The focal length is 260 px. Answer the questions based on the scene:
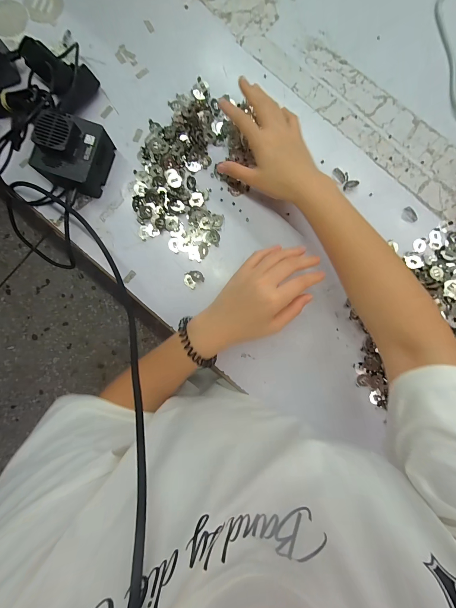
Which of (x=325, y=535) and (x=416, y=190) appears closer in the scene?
(x=325, y=535)

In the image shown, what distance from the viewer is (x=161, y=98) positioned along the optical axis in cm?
36.2

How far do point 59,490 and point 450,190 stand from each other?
1.838 ft

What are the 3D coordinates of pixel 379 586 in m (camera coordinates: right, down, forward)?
(0.083, 0.156, 0.142)

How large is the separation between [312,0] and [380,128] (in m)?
0.383

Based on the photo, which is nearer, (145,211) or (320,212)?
(320,212)

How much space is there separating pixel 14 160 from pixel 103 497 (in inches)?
16.37

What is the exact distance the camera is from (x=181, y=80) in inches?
14.36

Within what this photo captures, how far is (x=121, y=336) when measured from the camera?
1.152m

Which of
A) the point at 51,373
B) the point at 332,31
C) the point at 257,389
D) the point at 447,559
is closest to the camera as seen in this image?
the point at 447,559

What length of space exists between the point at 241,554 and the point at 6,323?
140.7 centimetres

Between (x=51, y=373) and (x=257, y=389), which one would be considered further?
(x=51, y=373)

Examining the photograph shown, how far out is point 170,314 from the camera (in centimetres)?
34.3

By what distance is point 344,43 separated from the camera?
51.0 cm

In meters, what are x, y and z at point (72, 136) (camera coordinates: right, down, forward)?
(-0.184, -0.199, 0.305)

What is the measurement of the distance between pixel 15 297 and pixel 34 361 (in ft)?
0.992

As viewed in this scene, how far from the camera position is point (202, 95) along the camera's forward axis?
1.184ft

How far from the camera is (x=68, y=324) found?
114.5 centimetres

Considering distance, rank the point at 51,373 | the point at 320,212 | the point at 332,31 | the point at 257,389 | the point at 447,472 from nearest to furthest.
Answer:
the point at 447,472, the point at 320,212, the point at 257,389, the point at 332,31, the point at 51,373

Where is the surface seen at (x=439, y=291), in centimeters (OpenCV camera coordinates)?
(27.9, -1.6, 34.0)

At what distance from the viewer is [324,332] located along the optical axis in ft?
1.172

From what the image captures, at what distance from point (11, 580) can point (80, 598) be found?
0.039 m

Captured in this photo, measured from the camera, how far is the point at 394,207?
14.46 inches
